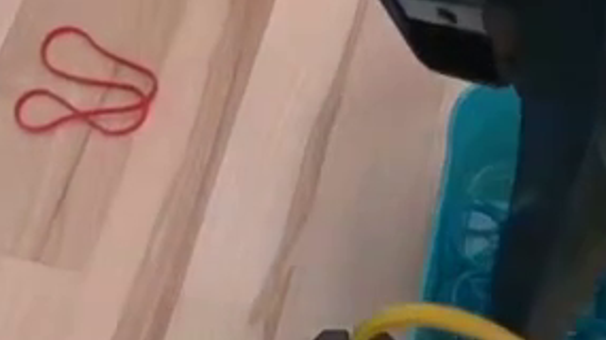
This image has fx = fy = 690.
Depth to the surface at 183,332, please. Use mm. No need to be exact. approx. 297 mm
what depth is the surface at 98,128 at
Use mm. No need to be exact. approx. 346 mm
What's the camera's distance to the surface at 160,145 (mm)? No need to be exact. approx. 338 mm
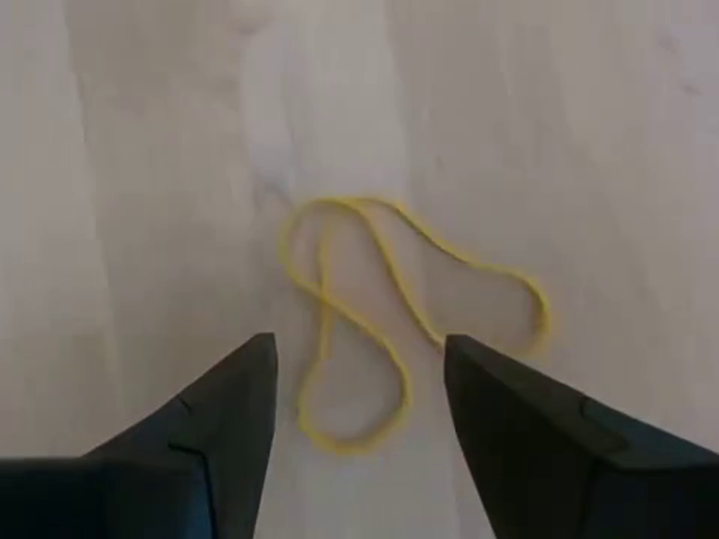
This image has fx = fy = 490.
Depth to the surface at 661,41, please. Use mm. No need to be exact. approx. 154 mm
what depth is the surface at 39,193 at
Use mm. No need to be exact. approx. 138 mm
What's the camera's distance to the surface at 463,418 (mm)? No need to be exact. approx. 96 mm
